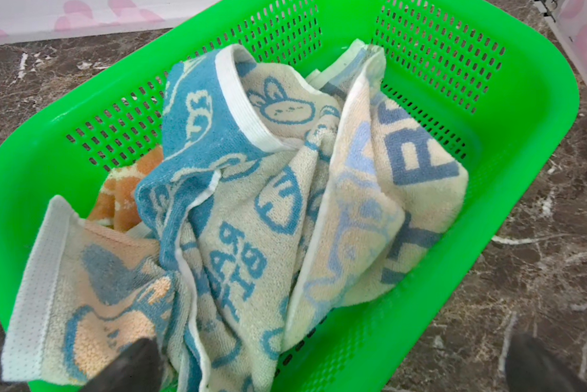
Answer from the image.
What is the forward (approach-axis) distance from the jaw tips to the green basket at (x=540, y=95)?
Around 17.7 cm to go.

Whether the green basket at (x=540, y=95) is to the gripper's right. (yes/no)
Yes

